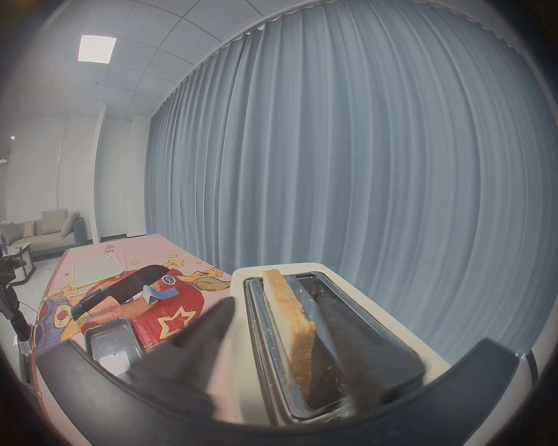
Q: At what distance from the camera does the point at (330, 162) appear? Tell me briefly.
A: Approximately 699 mm.
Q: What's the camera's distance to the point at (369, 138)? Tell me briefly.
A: The point at (369, 138) sits about 587 mm away.
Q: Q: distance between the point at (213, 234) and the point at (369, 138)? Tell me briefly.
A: I'd say 1279 mm.
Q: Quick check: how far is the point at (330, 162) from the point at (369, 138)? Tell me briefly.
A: 225 mm or so.
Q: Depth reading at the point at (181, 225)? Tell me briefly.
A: 1652 mm from the camera.
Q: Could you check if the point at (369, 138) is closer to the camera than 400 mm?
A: no
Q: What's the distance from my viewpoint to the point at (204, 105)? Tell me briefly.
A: 1212 mm from the camera.
